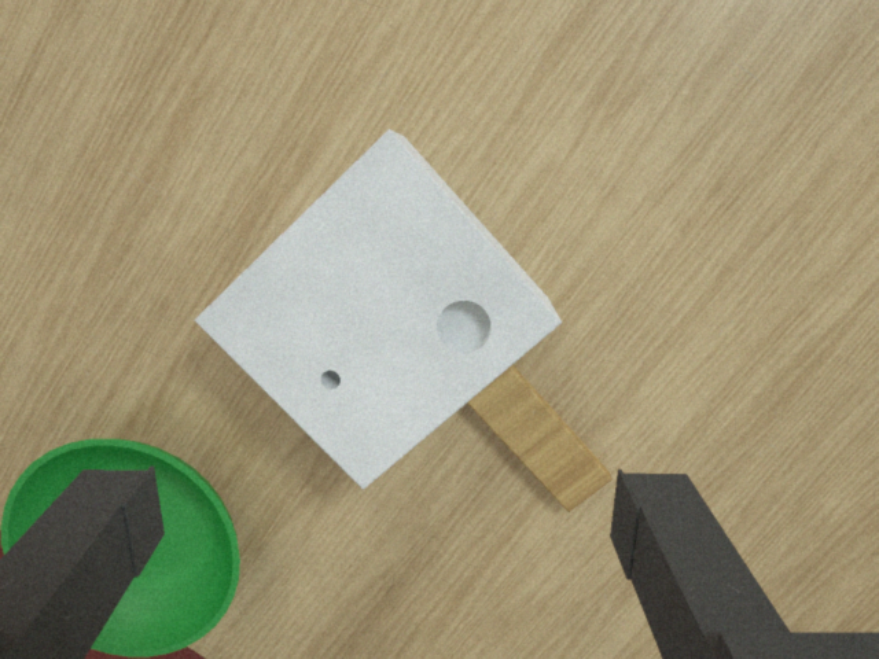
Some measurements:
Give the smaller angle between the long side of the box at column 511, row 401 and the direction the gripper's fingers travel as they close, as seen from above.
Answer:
47 deg
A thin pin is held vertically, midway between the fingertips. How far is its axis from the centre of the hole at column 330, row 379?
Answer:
1.2 in
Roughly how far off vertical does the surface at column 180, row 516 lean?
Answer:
90 deg
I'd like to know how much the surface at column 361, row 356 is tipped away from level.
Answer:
0 deg
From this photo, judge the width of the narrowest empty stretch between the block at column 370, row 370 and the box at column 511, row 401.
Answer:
0.3 in
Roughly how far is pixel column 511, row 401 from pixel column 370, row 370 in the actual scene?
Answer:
2.6 in
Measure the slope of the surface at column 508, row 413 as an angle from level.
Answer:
0 deg
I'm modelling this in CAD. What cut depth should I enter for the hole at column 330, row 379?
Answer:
0.4 in
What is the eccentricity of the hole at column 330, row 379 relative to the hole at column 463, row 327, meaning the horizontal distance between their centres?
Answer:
2.0 in
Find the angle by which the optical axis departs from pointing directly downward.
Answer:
14 deg
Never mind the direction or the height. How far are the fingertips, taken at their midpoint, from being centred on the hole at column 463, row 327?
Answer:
1.0 in
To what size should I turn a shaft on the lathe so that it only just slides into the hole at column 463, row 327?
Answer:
0.7 in
